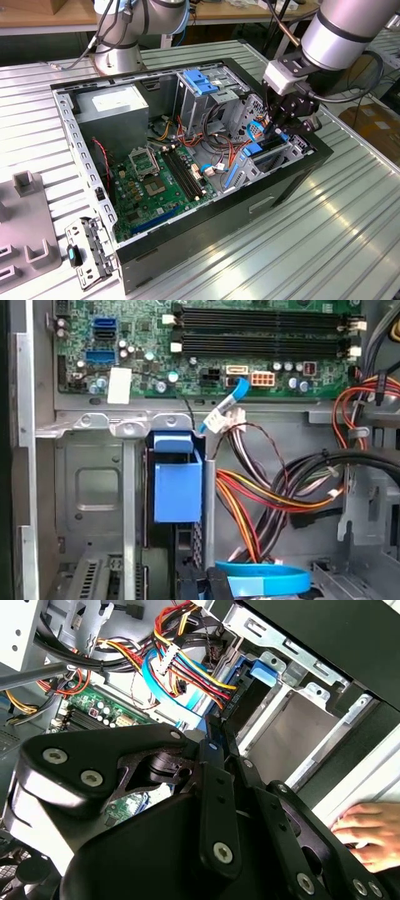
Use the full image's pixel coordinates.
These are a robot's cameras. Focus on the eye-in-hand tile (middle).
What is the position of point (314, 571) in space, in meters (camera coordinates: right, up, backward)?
(0.097, -0.104, -0.341)

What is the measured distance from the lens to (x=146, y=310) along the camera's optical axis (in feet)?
0.965

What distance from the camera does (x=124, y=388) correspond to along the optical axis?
0.240 meters

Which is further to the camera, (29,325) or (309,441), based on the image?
(309,441)

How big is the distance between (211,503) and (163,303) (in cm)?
18.1

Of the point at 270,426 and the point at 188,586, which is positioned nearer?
the point at 188,586

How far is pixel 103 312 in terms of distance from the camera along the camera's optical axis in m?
0.289

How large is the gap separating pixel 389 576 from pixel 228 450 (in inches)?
5.98

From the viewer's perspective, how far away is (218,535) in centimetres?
33.7

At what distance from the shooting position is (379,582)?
0.309 m

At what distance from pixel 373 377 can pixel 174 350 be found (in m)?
0.155

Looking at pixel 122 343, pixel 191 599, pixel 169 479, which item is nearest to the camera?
pixel 191 599

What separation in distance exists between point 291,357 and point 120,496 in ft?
0.588

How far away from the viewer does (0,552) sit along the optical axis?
14.7 cm

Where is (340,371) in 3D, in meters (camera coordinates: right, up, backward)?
(0.116, 0.065, -0.326)

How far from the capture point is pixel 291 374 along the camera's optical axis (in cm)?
31.8

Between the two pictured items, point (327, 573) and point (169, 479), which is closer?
point (169, 479)

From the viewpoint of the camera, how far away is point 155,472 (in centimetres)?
16.8

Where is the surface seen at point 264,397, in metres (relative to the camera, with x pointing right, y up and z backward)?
(0.053, 0.043, -0.321)

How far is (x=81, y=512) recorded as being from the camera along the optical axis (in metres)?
0.318

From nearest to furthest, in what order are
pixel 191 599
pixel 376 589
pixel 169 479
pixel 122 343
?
pixel 191 599, pixel 169 479, pixel 122 343, pixel 376 589

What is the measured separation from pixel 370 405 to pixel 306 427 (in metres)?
0.052

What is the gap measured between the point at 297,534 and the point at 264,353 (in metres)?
0.162
